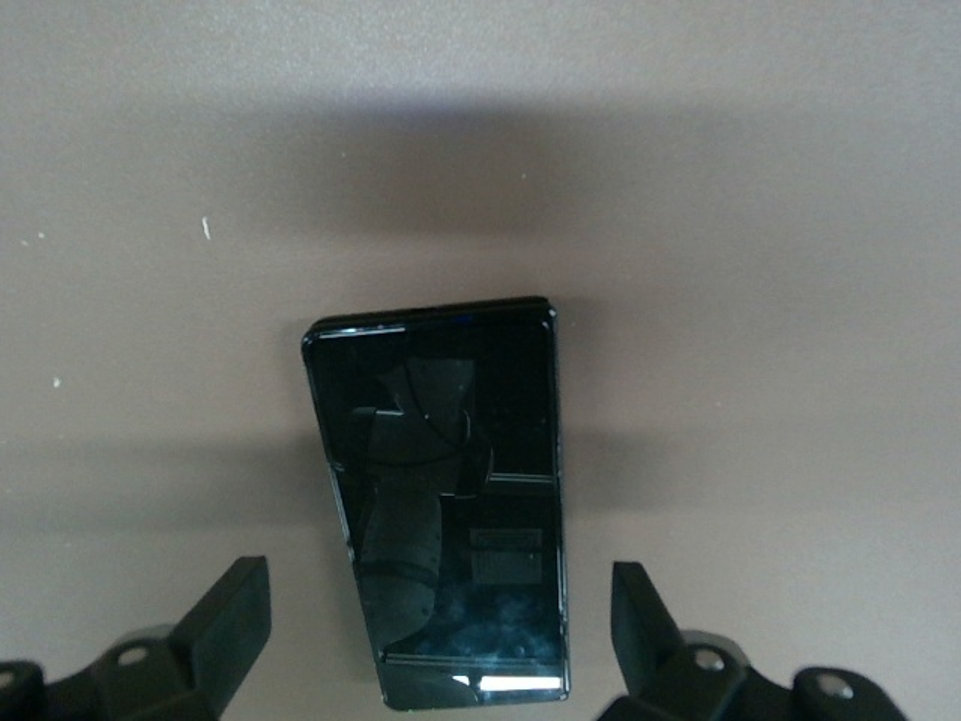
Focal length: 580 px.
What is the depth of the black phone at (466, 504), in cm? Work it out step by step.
Actual size ≈ 7.0 cm
Opposite edges: (341, 514), (560, 497)
Size in the image = √((560 − 341)² + (514 − 497)²) = 220 px
Depth = focal length × actual size / size in the image = 580 × 7.0 / 220 = 18.5 cm
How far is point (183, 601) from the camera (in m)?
0.21
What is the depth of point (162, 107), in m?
0.14
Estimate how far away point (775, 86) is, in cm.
14.6
